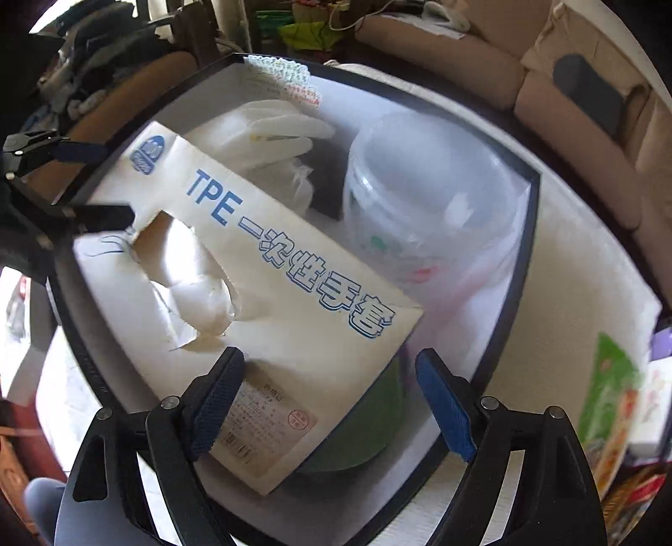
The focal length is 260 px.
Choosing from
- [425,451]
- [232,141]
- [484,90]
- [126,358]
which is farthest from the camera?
[484,90]

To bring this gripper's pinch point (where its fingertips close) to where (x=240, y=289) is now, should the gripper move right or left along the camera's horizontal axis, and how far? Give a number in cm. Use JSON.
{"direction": "left", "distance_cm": 4.6}

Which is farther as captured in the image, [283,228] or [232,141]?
[232,141]

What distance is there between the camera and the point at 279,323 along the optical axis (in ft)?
0.390

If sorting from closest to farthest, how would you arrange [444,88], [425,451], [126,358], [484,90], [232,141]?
[425,451]
[126,358]
[232,141]
[484,90]
[444,88]

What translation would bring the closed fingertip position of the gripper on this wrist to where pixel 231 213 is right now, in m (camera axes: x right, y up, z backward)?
(-0.056, 0.073, -0.004)

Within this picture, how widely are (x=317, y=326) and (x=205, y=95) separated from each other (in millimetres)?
268

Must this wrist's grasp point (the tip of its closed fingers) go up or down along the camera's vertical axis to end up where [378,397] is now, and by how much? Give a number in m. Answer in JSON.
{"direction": "down", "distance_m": 0.039}

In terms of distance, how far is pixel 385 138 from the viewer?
14.7 centimetres

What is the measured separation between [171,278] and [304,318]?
8.3 cm

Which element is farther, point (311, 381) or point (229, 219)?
point (229, 219)

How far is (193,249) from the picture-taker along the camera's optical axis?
131 millimetres

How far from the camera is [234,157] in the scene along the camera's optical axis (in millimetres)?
158

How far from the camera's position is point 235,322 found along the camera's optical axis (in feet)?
0.395

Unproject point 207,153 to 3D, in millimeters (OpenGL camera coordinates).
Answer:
(-86, 87, -151)

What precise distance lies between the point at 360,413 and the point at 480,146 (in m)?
0.199

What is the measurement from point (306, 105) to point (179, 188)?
0.162 metres

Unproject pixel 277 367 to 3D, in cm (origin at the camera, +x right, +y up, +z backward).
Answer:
(-2.5, -4.2, -11.4)

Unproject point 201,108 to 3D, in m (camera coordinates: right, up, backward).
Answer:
(-0.141, 0.186, -0.211)

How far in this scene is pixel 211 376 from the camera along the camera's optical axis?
0.085m

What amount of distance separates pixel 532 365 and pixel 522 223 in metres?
0.168

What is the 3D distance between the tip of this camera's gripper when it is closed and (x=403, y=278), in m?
0.080

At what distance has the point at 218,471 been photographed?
0.101 meters

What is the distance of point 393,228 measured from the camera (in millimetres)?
142

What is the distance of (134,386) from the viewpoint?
4.33 inches
